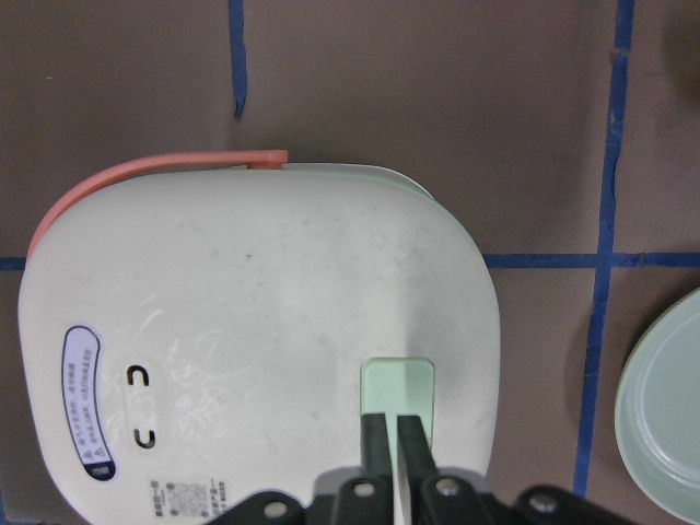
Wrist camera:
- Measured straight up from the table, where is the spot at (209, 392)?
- Its height is 0.187 meters.
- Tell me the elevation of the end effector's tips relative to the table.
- The drop is 0.202 meters.
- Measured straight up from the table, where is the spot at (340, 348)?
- It's 0.185 meters up.
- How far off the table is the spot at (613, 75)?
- It's 0.000 meters up.
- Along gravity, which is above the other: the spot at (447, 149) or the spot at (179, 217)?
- It's the spot at (179, 217).
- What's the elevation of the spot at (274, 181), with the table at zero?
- It's 0.168 meters up.
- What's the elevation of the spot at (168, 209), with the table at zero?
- It's 0.179 meters up.
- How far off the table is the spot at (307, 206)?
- It's 0.177 meters up.
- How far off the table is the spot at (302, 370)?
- It's 0.186 meters up.
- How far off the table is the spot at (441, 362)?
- It's 0.182 meters up.
